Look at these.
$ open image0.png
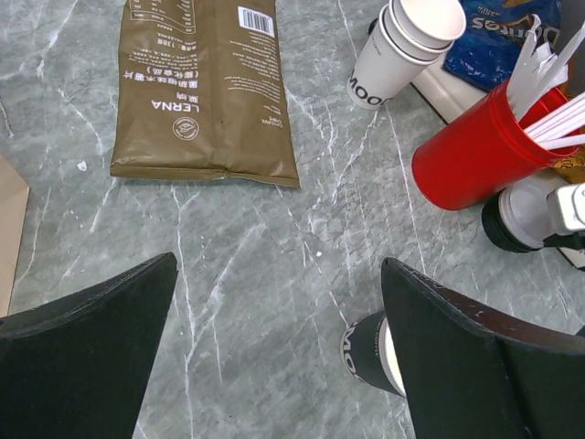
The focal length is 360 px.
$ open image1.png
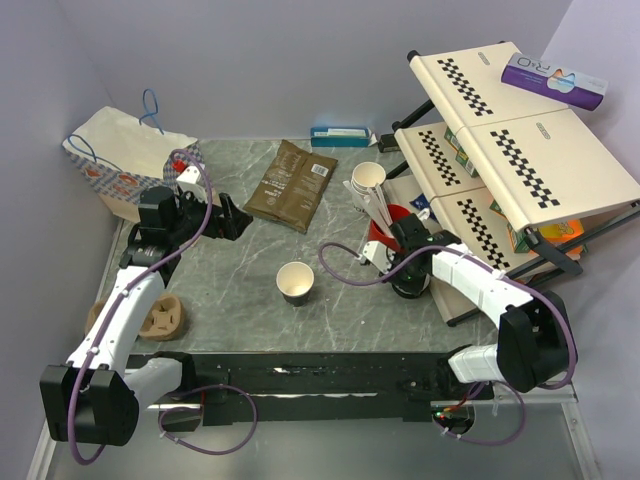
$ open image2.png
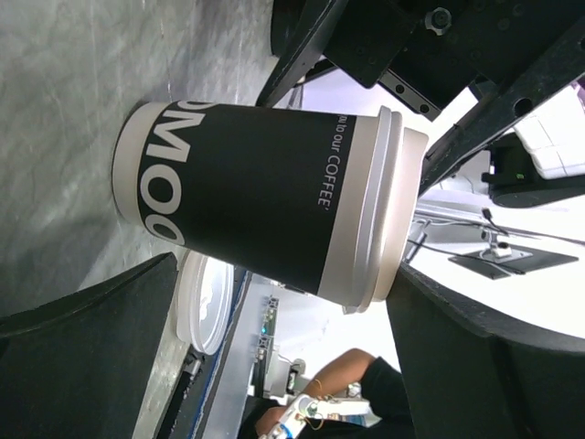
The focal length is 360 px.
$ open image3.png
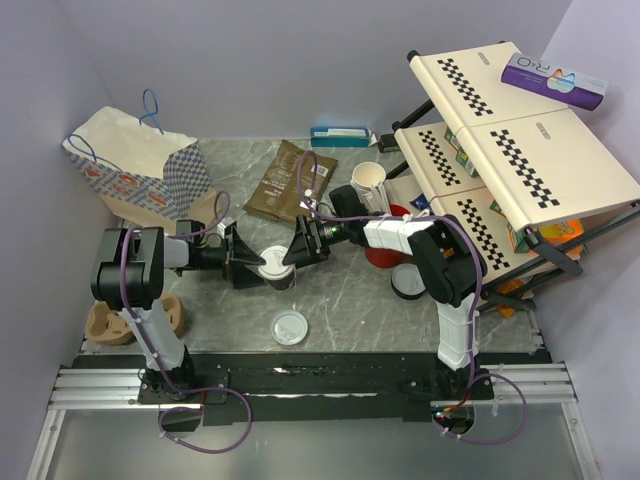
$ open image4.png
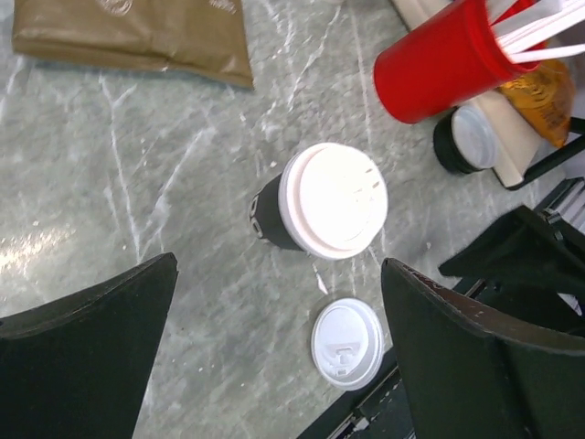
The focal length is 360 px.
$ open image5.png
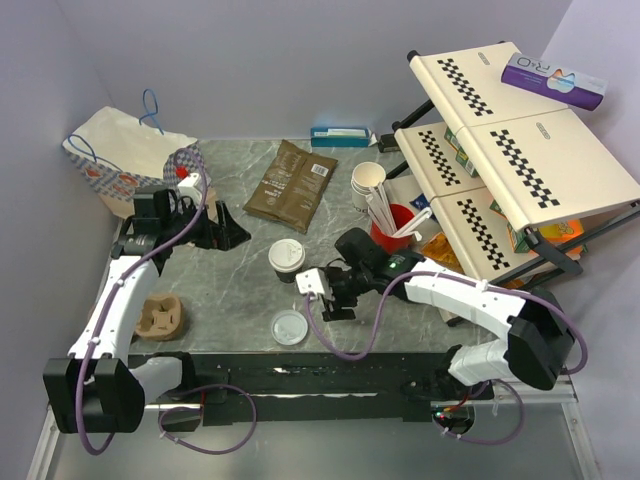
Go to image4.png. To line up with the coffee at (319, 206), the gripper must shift right.
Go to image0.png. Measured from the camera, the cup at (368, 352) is 30.2 cm away.
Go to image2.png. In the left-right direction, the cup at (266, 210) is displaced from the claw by 0.3 cm to the left.
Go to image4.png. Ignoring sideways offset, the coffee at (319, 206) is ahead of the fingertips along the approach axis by 9.1 cm.
